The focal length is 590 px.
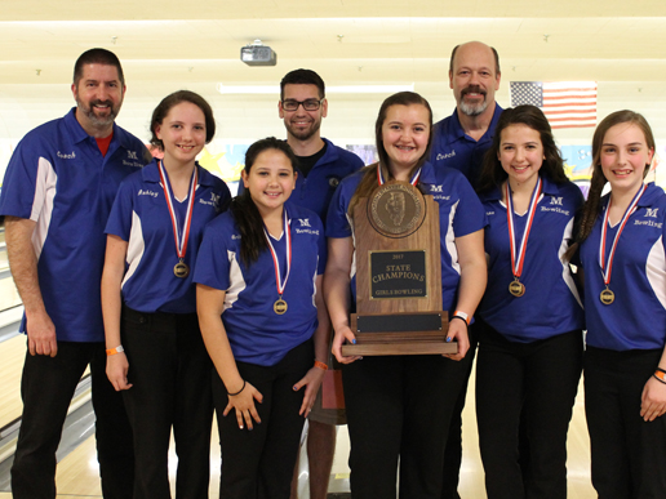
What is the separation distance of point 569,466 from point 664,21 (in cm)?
432

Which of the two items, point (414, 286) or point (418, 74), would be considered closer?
point (414, 286)

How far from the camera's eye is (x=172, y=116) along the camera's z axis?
1868 mm

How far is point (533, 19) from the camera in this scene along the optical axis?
5294 mm

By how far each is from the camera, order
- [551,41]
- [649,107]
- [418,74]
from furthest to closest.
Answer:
[649,107] → [418,74] → [551,41]

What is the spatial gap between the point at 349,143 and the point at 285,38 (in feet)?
14.7

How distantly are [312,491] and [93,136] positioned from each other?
1.50m

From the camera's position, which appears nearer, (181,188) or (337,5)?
(181,188)

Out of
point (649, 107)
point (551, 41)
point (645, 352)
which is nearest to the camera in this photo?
point (645, 352)

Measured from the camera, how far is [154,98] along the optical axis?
9612 millimetres

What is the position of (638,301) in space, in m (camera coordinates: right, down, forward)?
(0.87, 0.15, 1.66)

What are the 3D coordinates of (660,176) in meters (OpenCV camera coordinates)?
(5.56, -1.25, 9.93)

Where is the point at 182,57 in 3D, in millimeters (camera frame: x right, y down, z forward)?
(-1723, -2205, 6821)

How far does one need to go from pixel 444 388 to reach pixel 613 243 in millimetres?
650

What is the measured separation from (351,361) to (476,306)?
1.33ft

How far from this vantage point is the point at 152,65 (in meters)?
7.39

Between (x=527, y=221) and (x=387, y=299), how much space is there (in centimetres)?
50

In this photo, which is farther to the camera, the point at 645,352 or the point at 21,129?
the point at 21,129

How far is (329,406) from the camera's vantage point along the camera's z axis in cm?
211

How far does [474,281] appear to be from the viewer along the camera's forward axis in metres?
1.73

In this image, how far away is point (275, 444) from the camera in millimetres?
1801

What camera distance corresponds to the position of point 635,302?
5.45 ft

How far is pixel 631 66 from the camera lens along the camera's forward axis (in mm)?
7032
